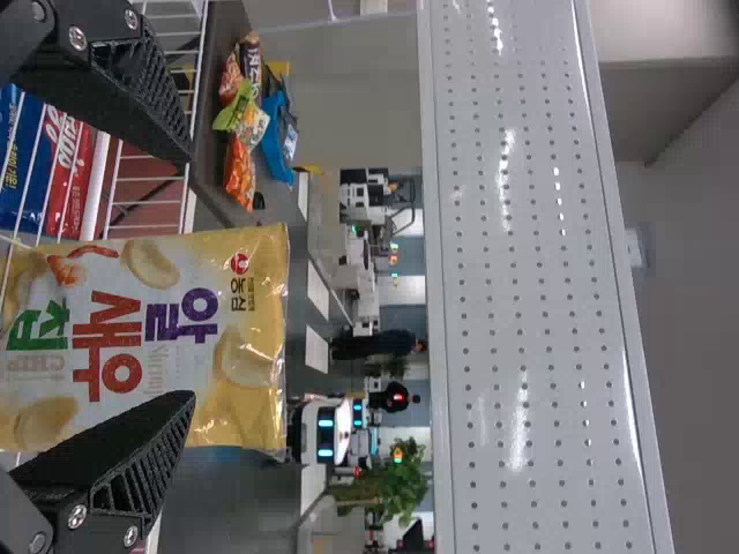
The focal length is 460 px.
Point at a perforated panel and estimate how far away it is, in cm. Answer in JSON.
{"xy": [521, 277], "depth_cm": 41.9}
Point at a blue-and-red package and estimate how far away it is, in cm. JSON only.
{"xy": [35, 173], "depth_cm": 41.6}
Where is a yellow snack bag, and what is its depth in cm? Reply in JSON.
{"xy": [173, 329], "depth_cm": 34.2}
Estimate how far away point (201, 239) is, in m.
0.372
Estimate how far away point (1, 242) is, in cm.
37.3
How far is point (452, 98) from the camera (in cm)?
47.2
